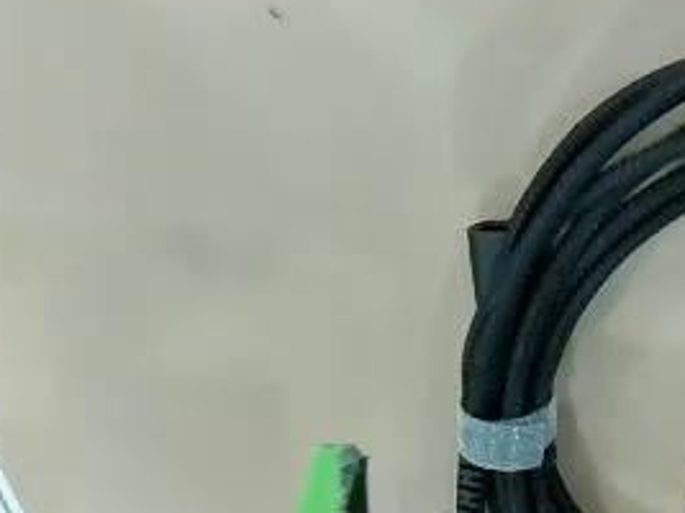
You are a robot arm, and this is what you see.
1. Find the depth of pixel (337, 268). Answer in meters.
0.210 meters
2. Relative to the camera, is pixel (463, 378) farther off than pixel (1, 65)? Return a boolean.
false
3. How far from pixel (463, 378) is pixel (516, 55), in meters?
0.066 meters
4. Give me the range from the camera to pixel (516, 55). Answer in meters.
0.180 meters
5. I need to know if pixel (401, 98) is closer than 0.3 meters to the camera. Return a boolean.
true
